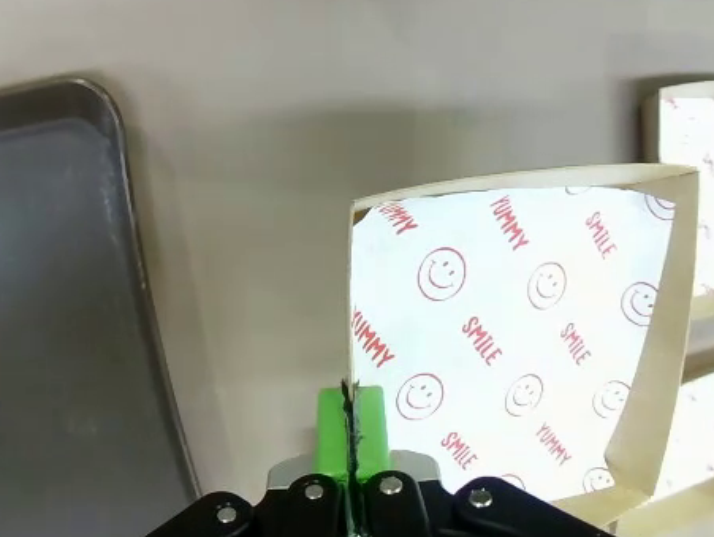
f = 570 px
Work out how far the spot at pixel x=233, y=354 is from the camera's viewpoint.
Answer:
0.329 meters
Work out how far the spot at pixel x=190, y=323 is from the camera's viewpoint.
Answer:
0.321 meters
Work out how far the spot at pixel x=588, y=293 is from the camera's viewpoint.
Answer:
0.195 meters
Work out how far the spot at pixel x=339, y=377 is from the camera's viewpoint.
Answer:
0.342 meters
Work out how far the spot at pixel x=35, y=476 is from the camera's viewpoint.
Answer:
0.333 meters
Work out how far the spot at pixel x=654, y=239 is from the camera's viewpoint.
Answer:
0.197 meters
